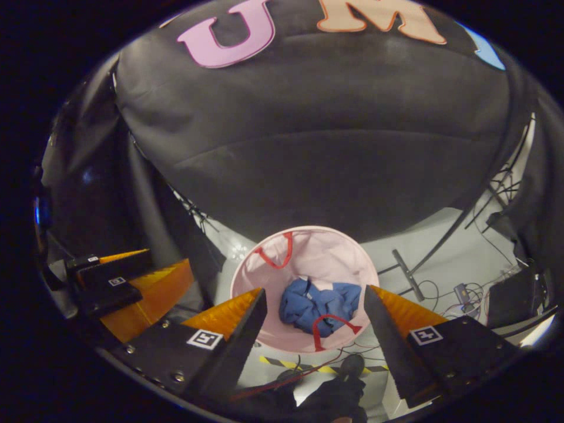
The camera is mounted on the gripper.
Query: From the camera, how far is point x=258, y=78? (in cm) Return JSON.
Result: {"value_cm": 36.5}
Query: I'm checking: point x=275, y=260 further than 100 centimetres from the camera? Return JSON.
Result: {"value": false}
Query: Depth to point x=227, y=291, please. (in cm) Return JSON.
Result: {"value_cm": 93.5}
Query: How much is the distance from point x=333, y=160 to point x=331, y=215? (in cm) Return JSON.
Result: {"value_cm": 26.5}
